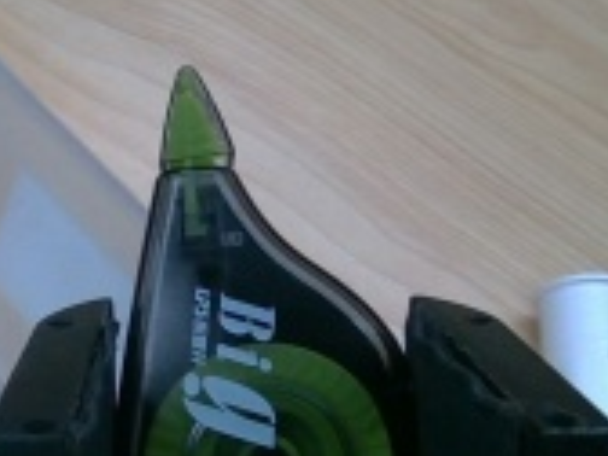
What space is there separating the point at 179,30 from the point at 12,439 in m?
0.239

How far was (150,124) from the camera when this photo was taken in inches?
10.29

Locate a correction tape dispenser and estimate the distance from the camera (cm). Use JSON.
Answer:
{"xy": [251, 414], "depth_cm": 8.4}

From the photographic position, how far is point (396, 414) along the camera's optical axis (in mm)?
89

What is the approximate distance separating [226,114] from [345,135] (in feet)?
0.132

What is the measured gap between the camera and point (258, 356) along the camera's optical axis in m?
0.087

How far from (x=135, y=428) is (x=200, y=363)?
10mm

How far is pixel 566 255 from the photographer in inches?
9.99

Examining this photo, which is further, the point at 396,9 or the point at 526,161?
the point at 396,9

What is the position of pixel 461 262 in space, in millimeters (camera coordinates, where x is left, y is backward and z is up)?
(-47, -247, -11)

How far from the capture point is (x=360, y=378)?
0.088m

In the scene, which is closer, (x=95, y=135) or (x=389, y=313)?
(x=389, y=313)

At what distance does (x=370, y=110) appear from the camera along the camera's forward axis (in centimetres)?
27.6

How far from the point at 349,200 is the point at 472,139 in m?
0.049

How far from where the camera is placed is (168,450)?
0.083 m

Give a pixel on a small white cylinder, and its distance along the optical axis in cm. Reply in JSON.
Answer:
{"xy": [595, 349], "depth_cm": 21.0}

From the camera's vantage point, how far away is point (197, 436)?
8.3cm

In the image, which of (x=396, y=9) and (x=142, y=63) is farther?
(x=396, y=9)

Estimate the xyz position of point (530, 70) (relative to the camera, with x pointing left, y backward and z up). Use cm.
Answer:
(-7.7, -29.3, 5.4)
